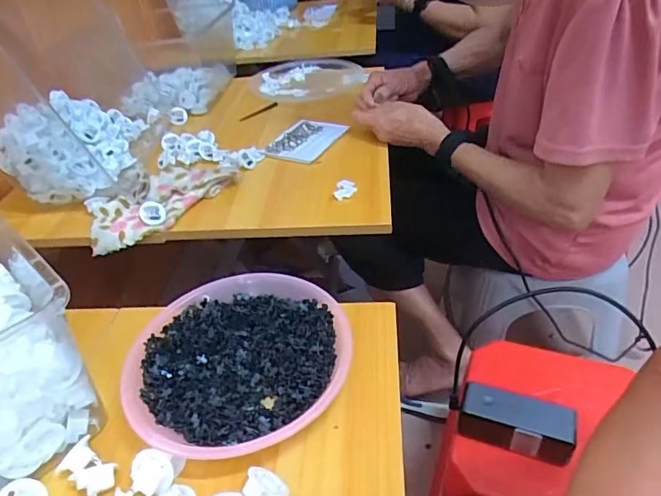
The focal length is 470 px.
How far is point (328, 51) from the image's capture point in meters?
1.231

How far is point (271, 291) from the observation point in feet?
1.580

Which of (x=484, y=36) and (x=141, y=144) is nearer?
(x=141, y=144)

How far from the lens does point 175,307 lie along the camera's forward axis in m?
0.466

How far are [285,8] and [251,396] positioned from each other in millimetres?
1158

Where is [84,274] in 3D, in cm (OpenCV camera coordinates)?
(-47.0, 5.1, 90.5)

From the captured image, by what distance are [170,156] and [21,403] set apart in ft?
1.578

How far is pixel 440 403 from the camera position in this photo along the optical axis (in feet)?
3.033

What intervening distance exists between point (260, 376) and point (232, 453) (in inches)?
3.29

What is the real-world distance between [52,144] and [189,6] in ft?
1.884

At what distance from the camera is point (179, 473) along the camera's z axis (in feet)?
1.188

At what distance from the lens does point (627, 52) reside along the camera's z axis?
0.490 m

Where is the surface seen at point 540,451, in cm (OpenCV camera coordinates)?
(24.7, 24.0, 55.7)

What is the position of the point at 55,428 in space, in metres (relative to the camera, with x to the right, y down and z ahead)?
(-0.212, 0.139, 0.365)

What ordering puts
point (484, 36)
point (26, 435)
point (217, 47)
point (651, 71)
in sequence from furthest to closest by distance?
point (217, 47) > point (484, 36) > point (651, 71) > point (26, 435)

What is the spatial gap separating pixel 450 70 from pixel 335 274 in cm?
58.7

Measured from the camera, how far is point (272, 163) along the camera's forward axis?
0.741m

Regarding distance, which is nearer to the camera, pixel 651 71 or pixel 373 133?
pixel 651 71

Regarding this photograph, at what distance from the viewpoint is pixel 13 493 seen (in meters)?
0.344

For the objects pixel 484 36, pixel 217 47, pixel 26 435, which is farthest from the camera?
pixel 217 47

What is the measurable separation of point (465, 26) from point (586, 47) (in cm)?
85.8

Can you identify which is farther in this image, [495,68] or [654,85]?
[495,68]

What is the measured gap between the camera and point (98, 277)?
91.7 cm
